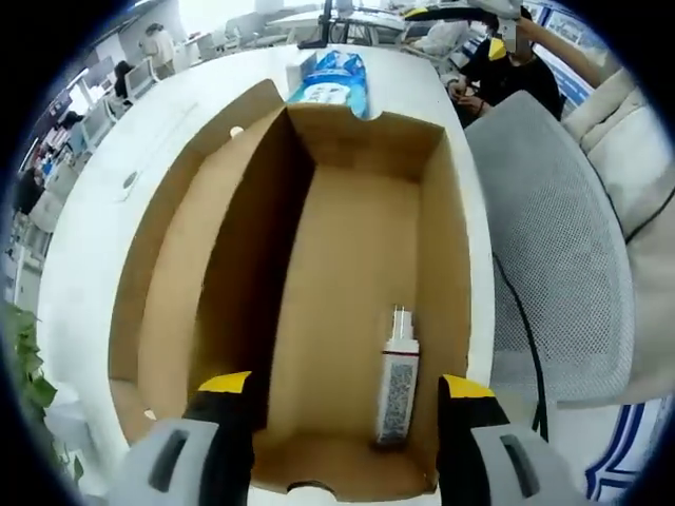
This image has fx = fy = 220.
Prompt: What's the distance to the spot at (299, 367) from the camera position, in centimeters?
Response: 17.9 centimeters.

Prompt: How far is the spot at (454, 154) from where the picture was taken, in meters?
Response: 0.150 meters.

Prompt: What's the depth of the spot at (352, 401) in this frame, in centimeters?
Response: 17.3 centimeters.

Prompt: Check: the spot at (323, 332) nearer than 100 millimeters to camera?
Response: No.

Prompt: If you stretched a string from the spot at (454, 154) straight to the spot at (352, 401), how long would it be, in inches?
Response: 9.0 inches.

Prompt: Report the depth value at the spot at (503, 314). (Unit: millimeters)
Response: 220 millimeters.

